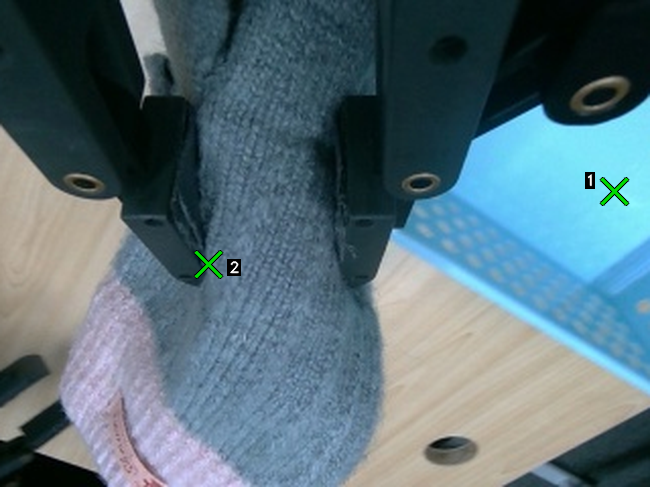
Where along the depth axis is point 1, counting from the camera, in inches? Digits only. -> 10.5
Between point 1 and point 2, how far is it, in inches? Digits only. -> 10.4
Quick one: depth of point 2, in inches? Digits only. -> 3.6
